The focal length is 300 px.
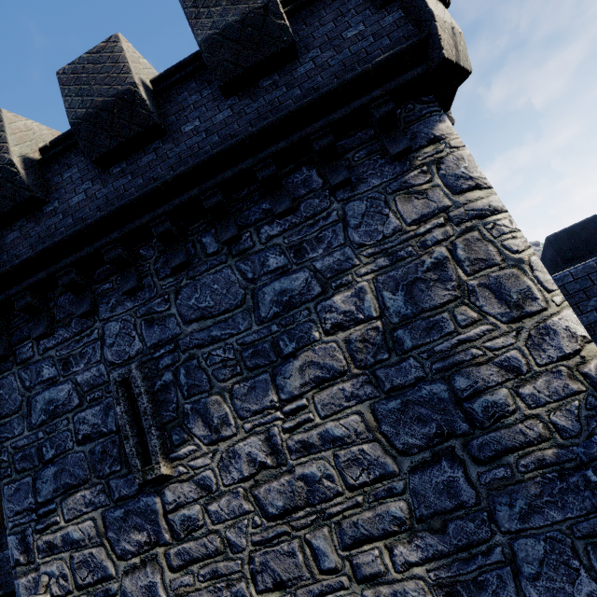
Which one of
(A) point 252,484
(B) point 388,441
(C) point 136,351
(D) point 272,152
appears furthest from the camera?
(C) point 136,351

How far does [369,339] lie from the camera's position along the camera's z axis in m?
4.36

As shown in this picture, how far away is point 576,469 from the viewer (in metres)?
3.62

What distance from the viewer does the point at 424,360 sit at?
4.16m

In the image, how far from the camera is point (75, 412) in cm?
523

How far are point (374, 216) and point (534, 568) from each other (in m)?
4.89

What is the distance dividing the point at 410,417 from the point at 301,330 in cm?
194

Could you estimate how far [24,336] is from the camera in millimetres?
5723

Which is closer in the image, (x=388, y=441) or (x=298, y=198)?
(x=388, y=441)

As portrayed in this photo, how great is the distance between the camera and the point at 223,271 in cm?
503

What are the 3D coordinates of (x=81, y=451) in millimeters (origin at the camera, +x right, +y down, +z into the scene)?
(-3692, 2612, 5082)

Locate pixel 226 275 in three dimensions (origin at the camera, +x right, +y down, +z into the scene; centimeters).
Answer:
(-121, -38, 501)

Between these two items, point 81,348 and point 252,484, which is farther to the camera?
point 81,348

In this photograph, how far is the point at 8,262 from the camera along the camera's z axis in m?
5.44

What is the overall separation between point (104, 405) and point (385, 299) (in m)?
5.02

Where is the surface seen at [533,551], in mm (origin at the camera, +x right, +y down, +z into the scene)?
(2821, 3046, 3590)

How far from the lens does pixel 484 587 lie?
143 inches

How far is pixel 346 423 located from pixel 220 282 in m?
2.97

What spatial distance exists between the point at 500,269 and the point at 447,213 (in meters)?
1.08

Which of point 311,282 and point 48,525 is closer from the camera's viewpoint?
point 311,282

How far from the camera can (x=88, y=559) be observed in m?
4.77

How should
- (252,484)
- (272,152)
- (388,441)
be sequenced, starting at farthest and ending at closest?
(272,152), (252,484), (388,441)

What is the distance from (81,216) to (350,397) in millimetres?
5458
